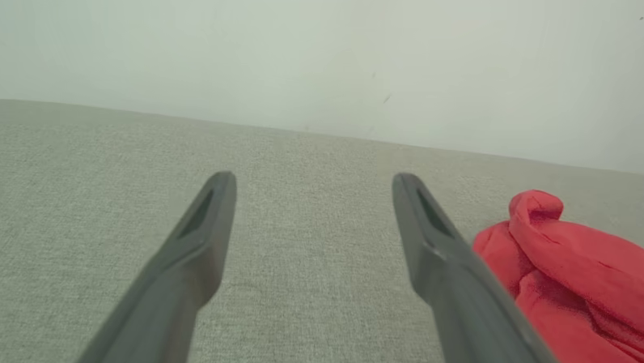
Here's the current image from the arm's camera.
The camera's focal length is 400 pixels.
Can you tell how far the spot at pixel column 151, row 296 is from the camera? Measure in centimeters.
Looks like 6.9 centimeters.
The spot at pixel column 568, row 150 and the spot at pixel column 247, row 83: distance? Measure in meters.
Around 0.606 meters, point to point.
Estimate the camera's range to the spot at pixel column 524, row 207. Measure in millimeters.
Close to 295 millimeters.
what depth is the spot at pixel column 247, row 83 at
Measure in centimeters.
59.9 centimeters, roughly.
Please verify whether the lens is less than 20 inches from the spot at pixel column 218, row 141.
yes
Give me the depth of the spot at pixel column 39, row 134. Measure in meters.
About 0.339 meters.
